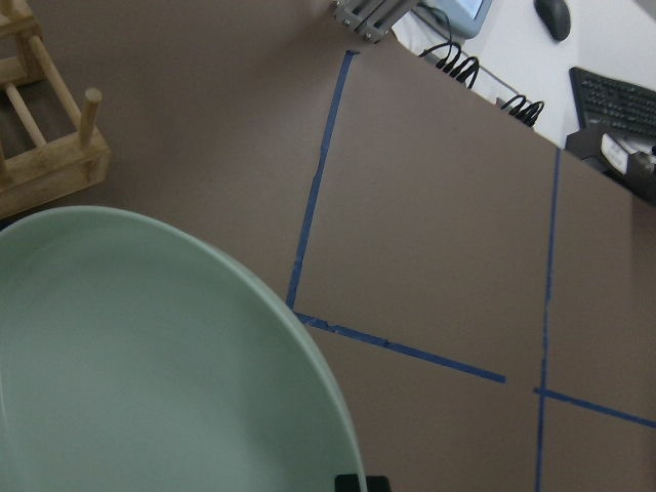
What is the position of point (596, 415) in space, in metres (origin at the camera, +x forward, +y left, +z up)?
(0.720, -0.405, -0.253)

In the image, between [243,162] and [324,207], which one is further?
[324,207]

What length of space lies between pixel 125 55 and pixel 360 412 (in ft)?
1.432

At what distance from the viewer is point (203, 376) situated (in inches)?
7.90

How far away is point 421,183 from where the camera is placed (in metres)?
0.625

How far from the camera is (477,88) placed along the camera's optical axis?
856mm

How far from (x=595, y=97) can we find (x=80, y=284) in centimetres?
114.9

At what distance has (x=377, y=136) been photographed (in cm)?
60.0

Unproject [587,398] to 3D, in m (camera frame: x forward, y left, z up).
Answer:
(0.718, -0.391, -0.226)

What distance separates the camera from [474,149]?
68.5 centimetres

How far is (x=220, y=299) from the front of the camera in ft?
0.643

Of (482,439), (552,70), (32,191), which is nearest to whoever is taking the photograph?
(32,191)

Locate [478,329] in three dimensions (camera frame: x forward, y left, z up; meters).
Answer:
(0.629, -0.197, -0.107)

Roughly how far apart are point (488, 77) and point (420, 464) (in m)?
0.686

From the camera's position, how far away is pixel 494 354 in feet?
2.087

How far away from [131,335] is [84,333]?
21 millimetres

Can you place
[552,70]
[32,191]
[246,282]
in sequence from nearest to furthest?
[246,282] < [32,191] < [552,70]

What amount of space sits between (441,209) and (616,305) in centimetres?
39.6

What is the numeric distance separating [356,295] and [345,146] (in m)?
0.180

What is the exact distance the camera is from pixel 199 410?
7.90 inches

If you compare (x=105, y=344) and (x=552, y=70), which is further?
(x=552, y=70)

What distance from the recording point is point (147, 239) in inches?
7.64

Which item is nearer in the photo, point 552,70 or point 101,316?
point 101,316
